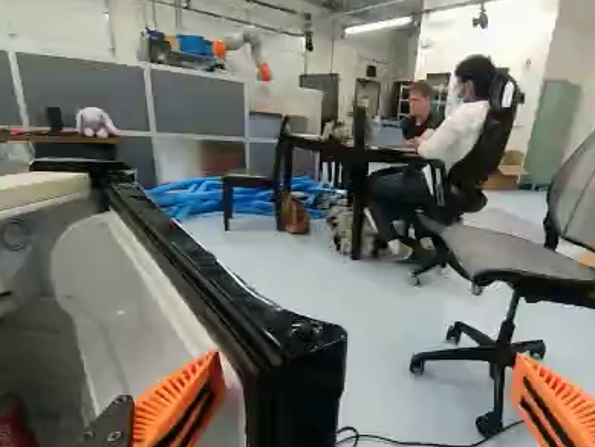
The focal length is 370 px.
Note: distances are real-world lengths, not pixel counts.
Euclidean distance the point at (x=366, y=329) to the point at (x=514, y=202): 15.1 feet
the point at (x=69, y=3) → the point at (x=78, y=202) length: 25.2 feet
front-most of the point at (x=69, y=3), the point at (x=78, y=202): the point at (x=78, y=202)
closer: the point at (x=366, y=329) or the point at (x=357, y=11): the point at (x=366, y=329)
